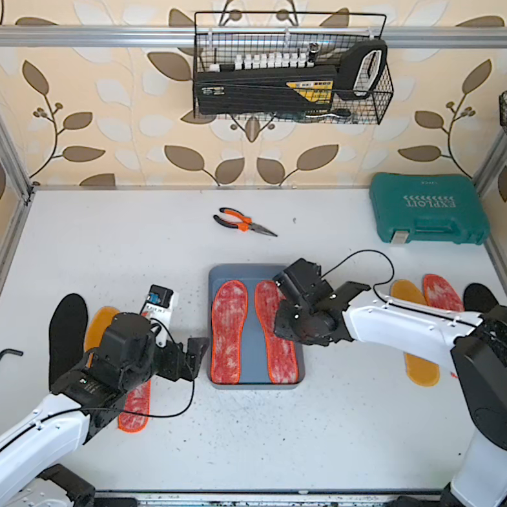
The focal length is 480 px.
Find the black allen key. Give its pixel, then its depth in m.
(3, 351), 0.946 m
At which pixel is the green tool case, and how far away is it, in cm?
(407, 207), 112.9 cm
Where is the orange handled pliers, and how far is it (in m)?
(245, 224), 1.140 m
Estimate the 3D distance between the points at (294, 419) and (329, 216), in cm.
50.2
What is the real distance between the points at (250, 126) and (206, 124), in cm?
10.4
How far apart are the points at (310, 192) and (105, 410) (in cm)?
79.7
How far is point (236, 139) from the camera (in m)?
1.145
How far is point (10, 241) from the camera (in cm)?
118.2
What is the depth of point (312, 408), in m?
0.882
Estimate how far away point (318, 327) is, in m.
0.688
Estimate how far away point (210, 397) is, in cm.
88.7
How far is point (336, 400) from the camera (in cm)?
89.1
